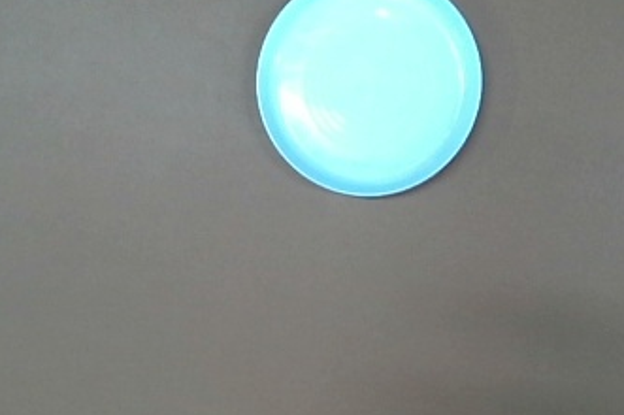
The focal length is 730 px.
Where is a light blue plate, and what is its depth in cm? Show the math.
Position in the image: (368, 66)
Endpoints: (257, 82), (481, 82)
Apparent size = 481 − 257 = 224 px
Physical size ≈ 18.5 cm
Distance from the camera = focal length × physical size ÷ apparent size = 730 × 18.5 ÷ 224 = 60.3 cm
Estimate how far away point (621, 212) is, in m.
0.619
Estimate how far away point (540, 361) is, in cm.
63.4
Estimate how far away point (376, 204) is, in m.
0.627
